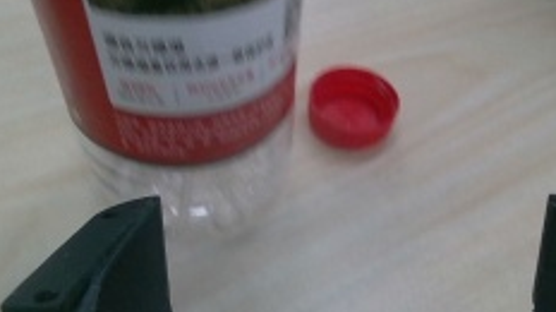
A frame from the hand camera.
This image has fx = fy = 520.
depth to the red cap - 19.9 centimetres
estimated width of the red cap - 3.2 centimetres
